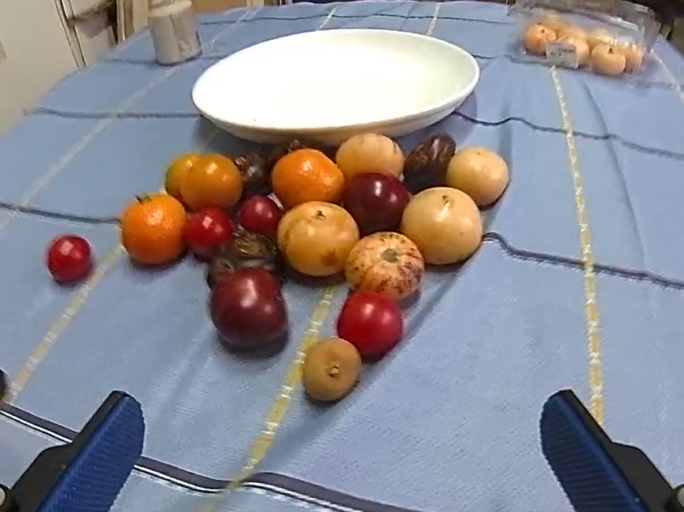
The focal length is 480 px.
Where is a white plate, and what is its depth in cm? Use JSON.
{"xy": [323, 86], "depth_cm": 46.0}
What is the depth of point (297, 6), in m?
0.73
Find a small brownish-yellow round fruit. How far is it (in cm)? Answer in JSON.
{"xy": [332, 362], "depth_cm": 20.7}
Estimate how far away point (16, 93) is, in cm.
123.3
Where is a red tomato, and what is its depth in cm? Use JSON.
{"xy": [371, 324], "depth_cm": 22.3}
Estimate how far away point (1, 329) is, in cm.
26.8
